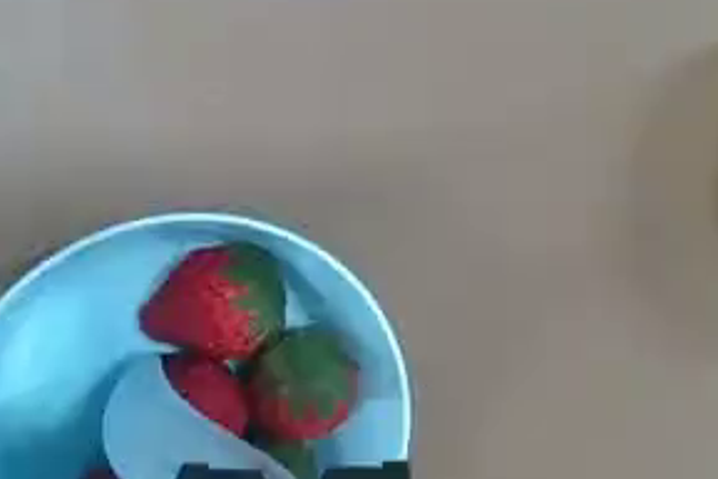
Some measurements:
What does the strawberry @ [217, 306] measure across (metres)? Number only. 0.032
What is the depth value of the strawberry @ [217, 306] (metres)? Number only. 0.249
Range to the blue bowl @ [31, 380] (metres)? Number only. 0.258
